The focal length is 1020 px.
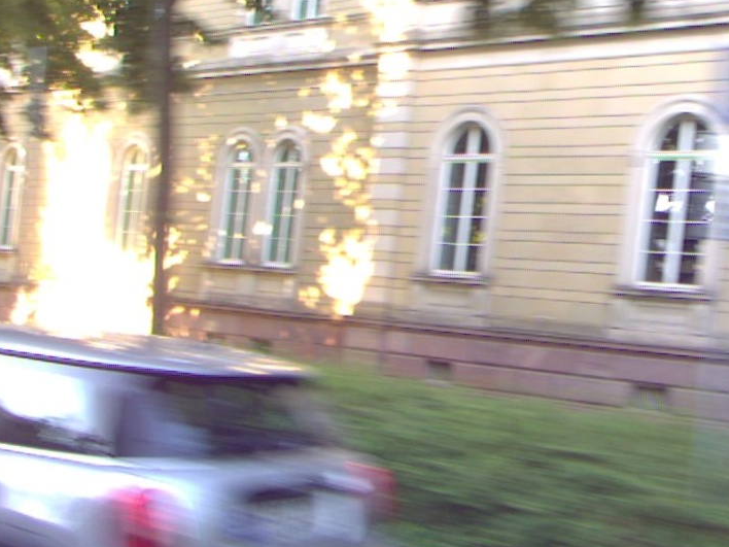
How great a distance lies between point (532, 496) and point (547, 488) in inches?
5.6

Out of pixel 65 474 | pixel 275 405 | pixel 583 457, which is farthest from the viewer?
pixel 583 457

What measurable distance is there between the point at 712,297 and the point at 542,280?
3.83m

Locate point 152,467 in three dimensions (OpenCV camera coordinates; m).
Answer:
(-0.75, 0.67, 3.74)

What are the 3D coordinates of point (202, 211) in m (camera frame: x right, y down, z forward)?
(-4.34, -1.57, 29.20)

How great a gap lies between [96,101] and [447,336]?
910 cm

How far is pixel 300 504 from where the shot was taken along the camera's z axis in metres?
4.11

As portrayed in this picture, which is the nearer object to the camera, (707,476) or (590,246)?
(707,476)

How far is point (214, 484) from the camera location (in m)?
3.82

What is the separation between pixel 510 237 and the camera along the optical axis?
2173cm

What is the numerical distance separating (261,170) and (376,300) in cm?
591

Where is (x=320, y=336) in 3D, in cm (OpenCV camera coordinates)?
(-104, 152, 2555)

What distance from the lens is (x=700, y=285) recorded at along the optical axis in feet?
61.2

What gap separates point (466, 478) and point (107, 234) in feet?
88.3

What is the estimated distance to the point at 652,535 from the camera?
5.12 metres

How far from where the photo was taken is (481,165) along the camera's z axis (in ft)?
74.7

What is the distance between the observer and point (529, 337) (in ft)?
68.2

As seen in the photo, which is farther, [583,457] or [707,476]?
[583,457]

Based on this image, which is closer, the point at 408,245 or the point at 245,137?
the point at 408,245

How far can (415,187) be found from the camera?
2361 centimetres

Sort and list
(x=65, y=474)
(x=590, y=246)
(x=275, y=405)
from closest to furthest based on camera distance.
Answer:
(x=65, y=474) < (x=275, y=405) < (x=590, y=246)

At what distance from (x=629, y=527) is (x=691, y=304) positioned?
46.2 ft

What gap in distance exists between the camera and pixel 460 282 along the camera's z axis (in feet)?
72.8
